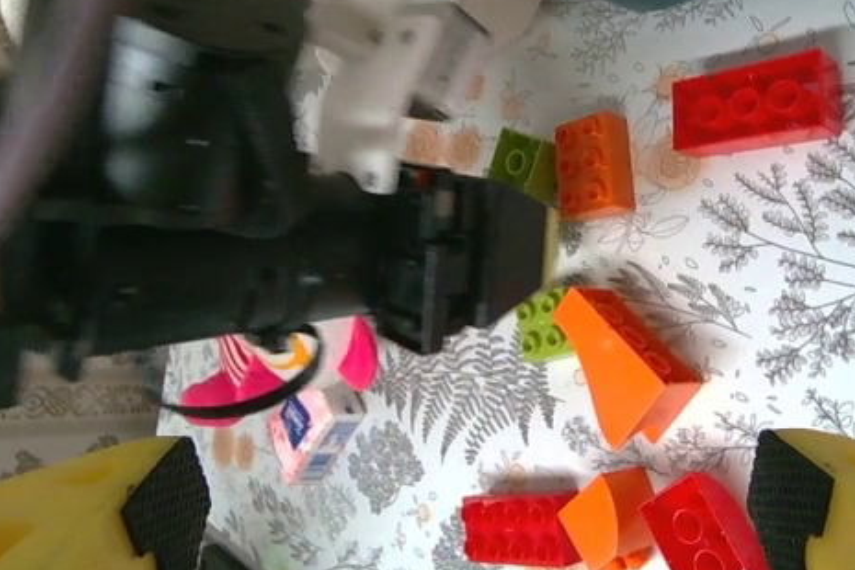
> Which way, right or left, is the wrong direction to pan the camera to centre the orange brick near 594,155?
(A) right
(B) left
(B)
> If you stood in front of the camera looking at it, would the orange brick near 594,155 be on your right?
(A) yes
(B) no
(B)
